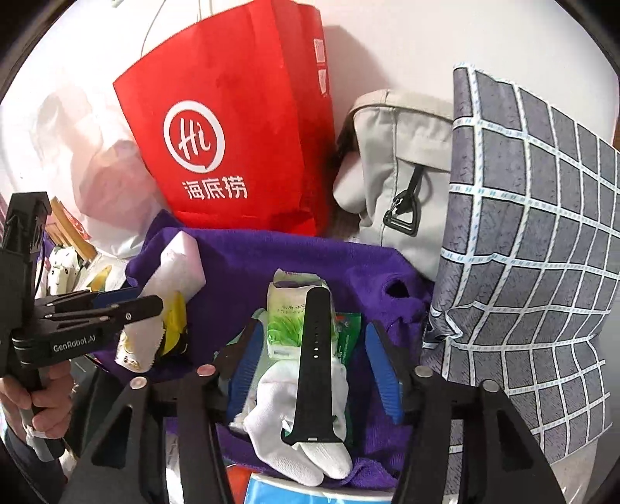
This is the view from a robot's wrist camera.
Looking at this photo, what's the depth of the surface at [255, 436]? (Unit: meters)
0.099

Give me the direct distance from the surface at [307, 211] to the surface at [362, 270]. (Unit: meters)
0.081

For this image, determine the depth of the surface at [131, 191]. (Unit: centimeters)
26.7

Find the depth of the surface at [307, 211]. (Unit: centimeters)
24.1

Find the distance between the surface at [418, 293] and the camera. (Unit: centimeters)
19.1

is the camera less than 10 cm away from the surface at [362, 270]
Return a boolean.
False

